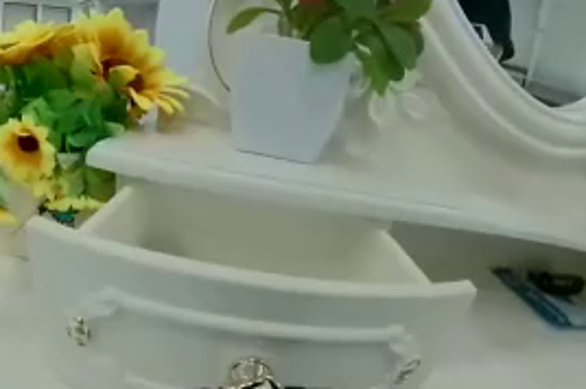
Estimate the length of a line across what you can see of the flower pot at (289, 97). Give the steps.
Physical size ≈ 6.5 cm
Edge pixels: (233, 87), (344, 111)
Size in pixels = sqrt((344 - 233)^2 + (111 - 87)^2) = 114 px
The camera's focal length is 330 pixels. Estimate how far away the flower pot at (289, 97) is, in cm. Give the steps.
Distance = focal length * physical size / size in pixels = 330 * 6.5 / 114 = 18.8 cm
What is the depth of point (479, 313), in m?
0.25
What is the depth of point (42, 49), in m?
0.16
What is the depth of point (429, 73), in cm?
24.7
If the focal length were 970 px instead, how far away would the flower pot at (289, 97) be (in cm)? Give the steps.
Distance = focal length * physical size / size in pixels = 970 * 6.5 / 114 = 55.3 cm
